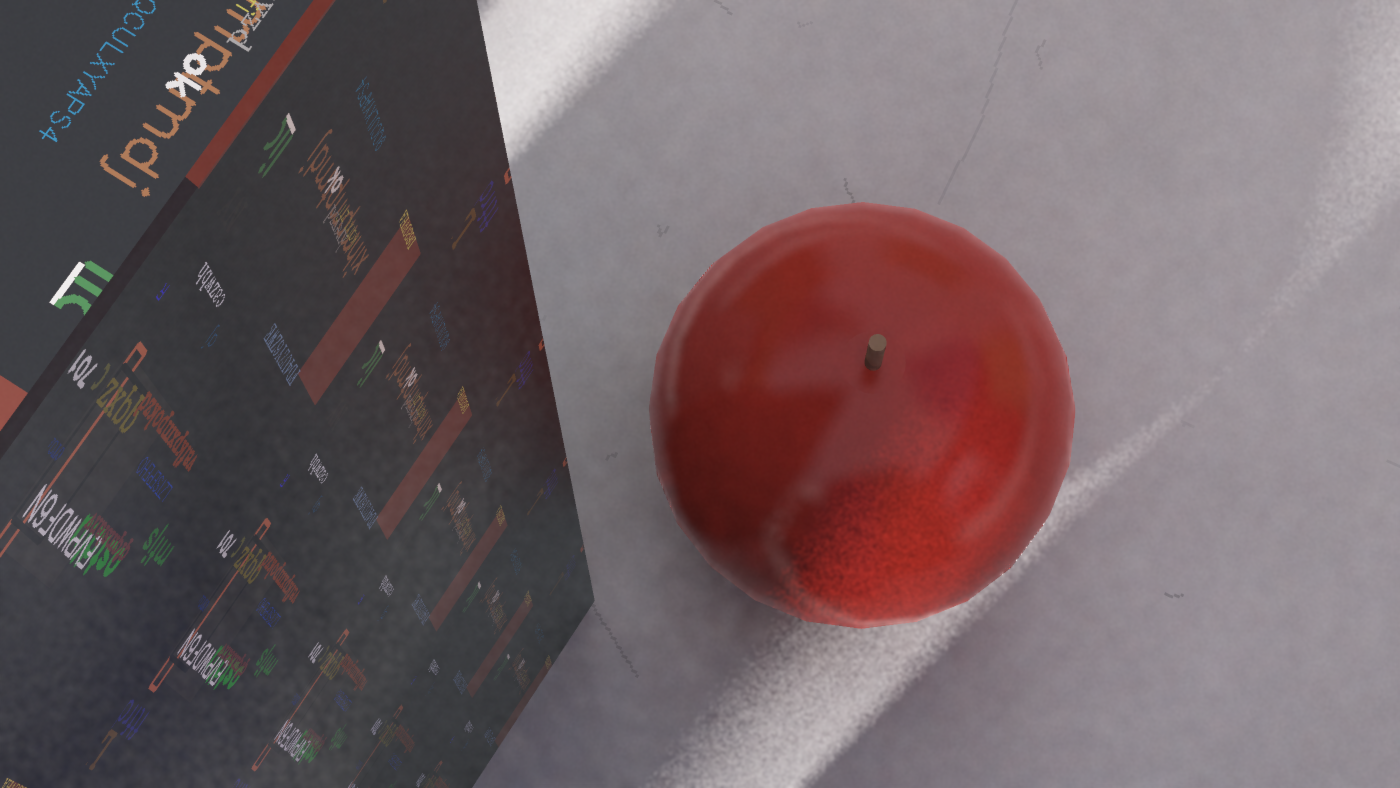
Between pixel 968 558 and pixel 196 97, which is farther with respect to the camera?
pixel 968 558

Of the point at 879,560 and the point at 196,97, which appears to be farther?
the point at 879,560

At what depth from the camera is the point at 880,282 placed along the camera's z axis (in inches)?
15.33

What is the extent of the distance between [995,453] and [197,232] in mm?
227

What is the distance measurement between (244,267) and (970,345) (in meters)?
0.21

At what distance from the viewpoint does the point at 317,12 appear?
173mm

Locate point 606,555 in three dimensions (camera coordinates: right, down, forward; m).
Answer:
(-0.015, 0.026, 0.438)

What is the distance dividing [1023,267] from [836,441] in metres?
0.08

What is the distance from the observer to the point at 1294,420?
1.458 ft

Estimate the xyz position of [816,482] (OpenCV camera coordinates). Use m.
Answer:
(0.017, 0.013, 0.384)

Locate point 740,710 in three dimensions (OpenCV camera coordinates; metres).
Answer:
(0.007, 0.051, 0.432)

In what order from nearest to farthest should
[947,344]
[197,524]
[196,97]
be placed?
[196,97] → [197,524] → [947,344]

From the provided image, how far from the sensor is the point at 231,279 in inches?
7.32

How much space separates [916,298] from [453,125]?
18.2 cm

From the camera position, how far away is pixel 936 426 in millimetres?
384

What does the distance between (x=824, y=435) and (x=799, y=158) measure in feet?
0.28

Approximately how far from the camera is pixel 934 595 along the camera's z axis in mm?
398

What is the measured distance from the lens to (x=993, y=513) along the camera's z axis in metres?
0.39

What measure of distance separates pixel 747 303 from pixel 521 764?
0.09m

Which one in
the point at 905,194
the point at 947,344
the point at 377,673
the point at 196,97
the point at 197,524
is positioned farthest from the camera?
the point at 905,194

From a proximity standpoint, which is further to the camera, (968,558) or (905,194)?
(905,194)

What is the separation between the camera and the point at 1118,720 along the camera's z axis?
1.416 ft

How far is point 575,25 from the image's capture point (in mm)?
463
